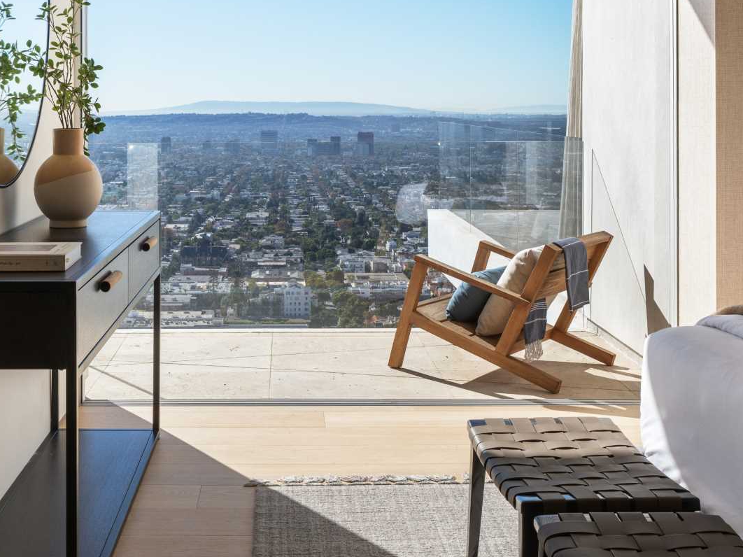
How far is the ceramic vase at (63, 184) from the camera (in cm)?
260.4
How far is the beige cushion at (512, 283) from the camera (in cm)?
368.6
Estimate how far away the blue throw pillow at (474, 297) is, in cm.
377.9
